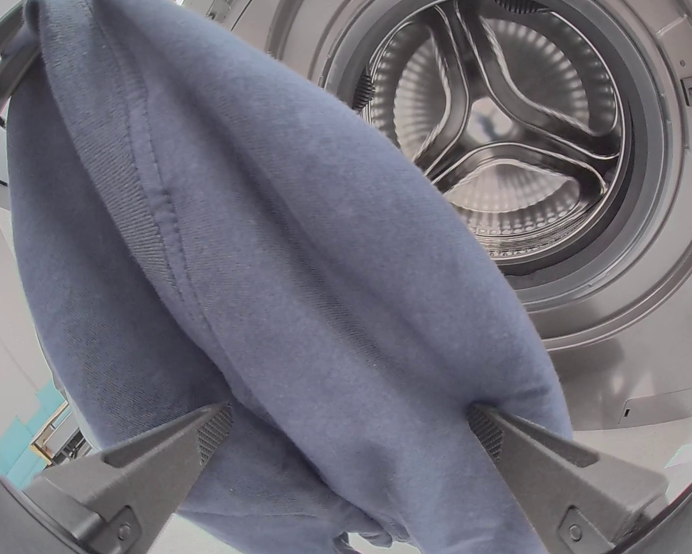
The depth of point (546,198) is thirty-seven centimetres.
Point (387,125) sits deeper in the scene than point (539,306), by twenty-five centimetres.
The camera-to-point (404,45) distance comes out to thirty-six centimetres.
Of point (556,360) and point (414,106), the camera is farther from point (414,106).
